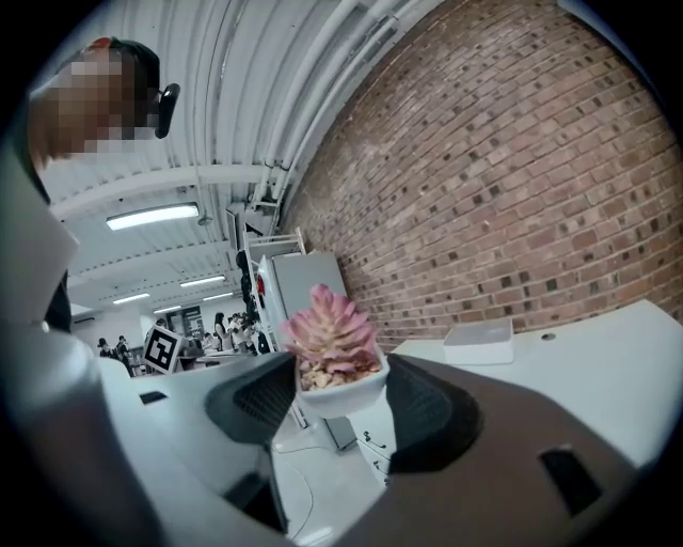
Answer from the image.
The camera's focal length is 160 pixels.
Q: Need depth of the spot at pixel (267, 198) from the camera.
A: about 1.91 m
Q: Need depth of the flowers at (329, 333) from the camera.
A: about 0.09 m
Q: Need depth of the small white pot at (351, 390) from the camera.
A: about 0.08 m
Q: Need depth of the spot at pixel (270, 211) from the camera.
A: about 2.13 m
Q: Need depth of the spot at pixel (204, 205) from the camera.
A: about 1.60 m
